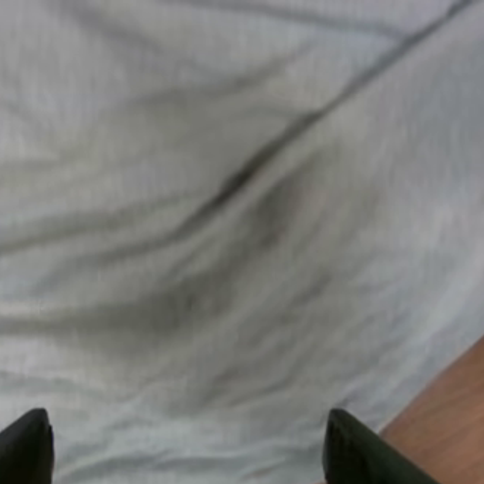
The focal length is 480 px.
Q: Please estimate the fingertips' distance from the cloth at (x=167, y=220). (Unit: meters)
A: Around 0.139 m
